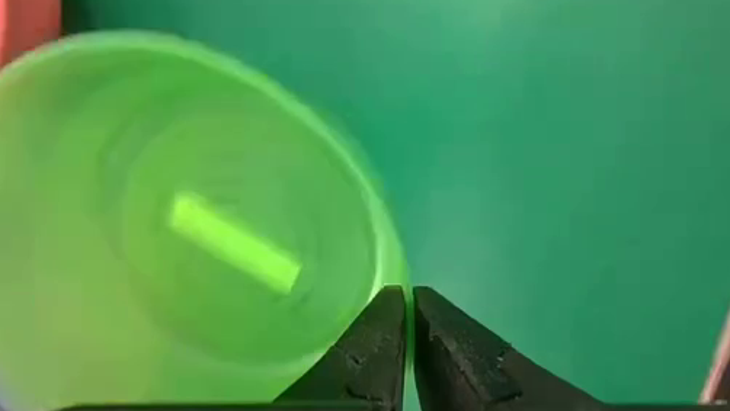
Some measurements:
* **the lime green bowl at 159,234 to pixel 58,328 dist:** 4 cm.
* **range to the lime green bowl at 159,234:** 15 cm.
* **camera range to pixel 431,199:** 28 cm.
* **3D dist pixel 599,286 to pixel 275,119:** 23 cm.
* **dist pixel 38,79 to pixel 431,199:** 20 cm.
